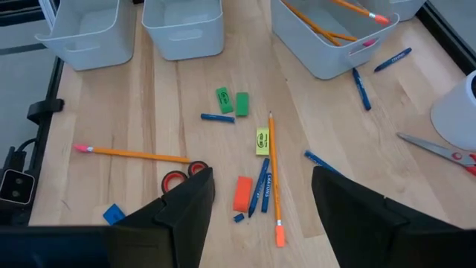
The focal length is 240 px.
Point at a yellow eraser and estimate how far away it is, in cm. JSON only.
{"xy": [262, 141], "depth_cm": 37.0}
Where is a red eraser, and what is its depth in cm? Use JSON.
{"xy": [243, 193], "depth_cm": 33.4}
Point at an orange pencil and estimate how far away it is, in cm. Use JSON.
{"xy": [274, 179], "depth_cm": 34.2}
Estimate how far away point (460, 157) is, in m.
0.339
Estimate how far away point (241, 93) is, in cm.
41.3
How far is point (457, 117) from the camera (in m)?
0.329
